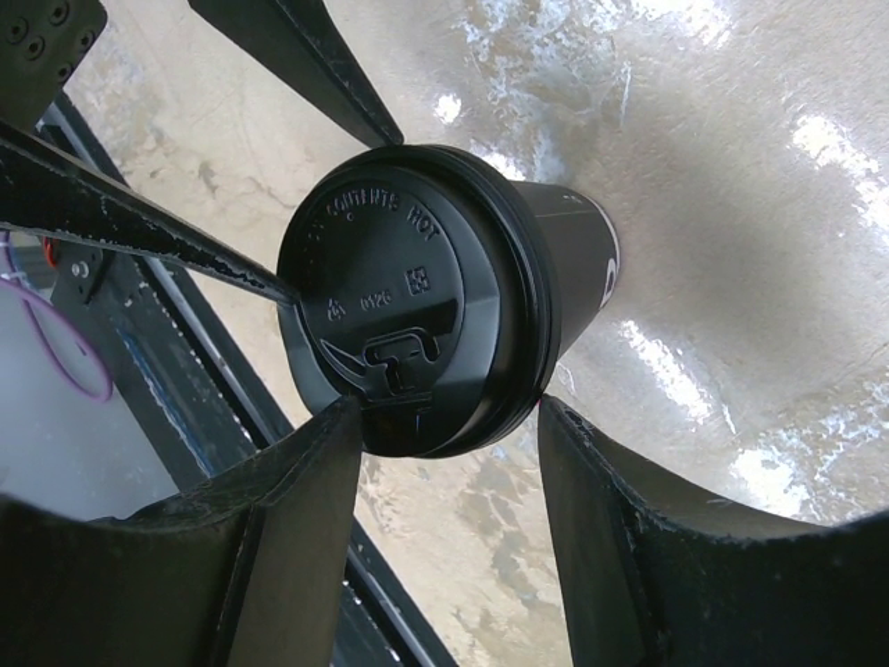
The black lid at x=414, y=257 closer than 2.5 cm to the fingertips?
No
